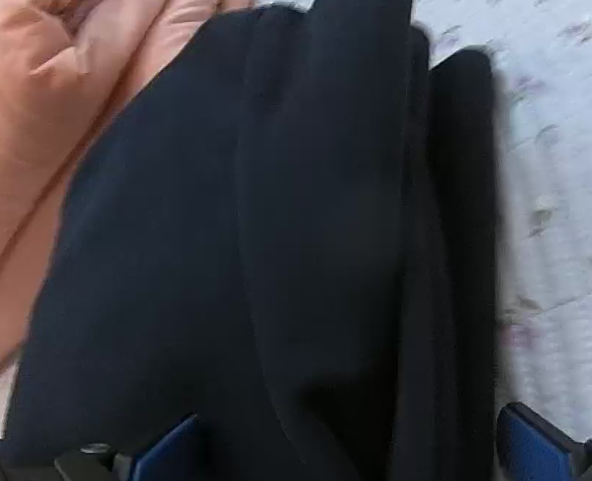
From the camera, how far is the surface at [514, 267]? Tell me briefly. Answer: I'd say 15.6 cm.
Between the surface at [52, 37] and the surface at [294, 265], what's the distance? Tell me briefly. Answer: 25.2 cm or so.
How far from the camera would you say the surface at [312, 410] is? Tell me briefly. Answer: Roughly 11.7 cm.
Based on this photo, what's the distance between the surface at [514, 267] and the surface at [312, 410]? Tell me briefly. Answer: They're about 8.0 cm apart.
What's the as-the-crow-flies distance from the surface at [371, 122] to the surface at [60, 134]? Tell me briefly. Answer: About 24.3 cm, straight-line.
Figure out whether the surface at [52, 37] or the surface at [351, 229] is nearer the camera. Tell me briefly. Answer: Closer: the surface at [351, 229]
